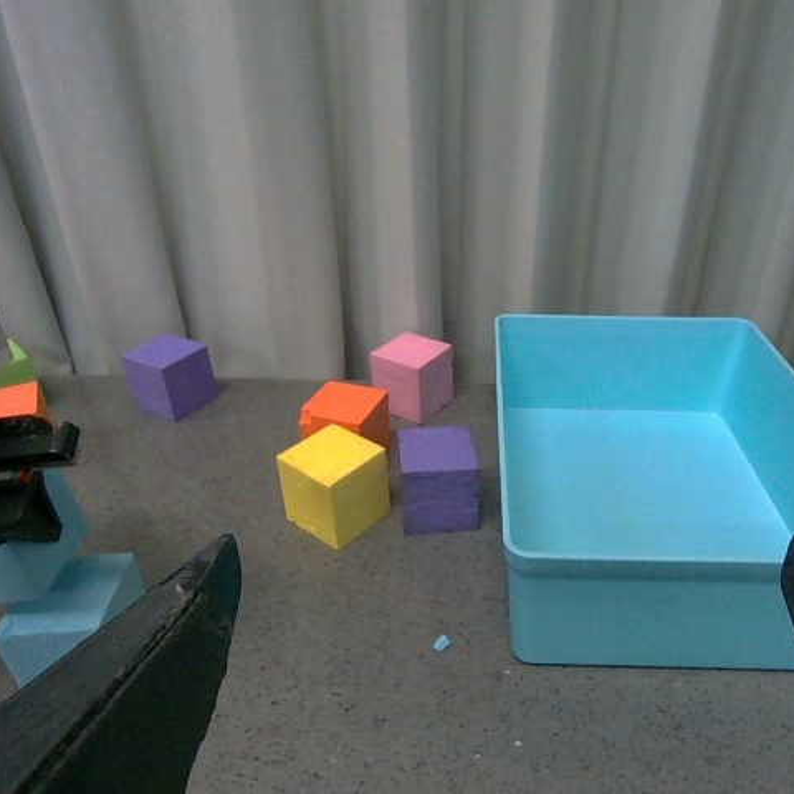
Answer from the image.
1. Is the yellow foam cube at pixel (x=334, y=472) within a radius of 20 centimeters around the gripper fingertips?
no
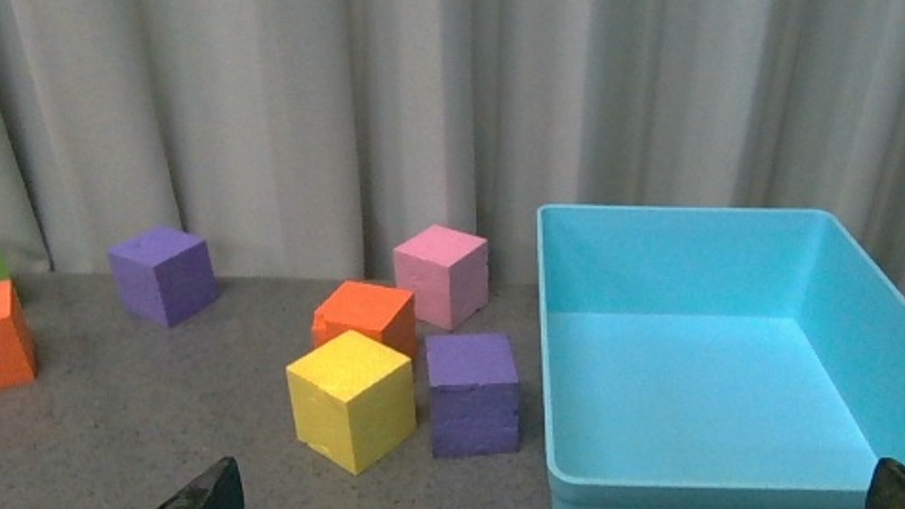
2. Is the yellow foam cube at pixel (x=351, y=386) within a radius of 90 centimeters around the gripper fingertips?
yes
